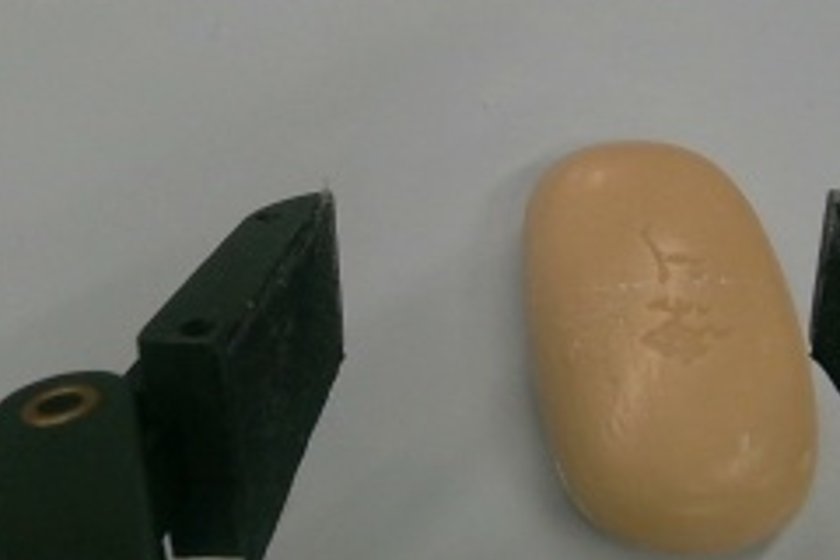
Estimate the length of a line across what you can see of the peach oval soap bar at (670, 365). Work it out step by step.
Physical size ≈ 8.9 cm
Edges: (633, 142), (701, 553)
Size in pixels = √((701 − 633)² + (553 − 142)²) = 417 px
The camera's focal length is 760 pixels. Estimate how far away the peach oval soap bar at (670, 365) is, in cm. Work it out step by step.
Depth = focal length × physical size ÷ size in pixels = 760 × 8.9 ÷ 417 = 16.2 cm
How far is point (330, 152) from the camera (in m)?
0.198
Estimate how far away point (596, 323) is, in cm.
15.3
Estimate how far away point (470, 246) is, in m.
0.186
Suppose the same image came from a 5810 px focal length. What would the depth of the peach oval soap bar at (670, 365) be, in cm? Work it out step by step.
Depth = focal length × physical size ÷ size in pixels = 5810 × 8.9 ÷ 417 = 124.0 cm
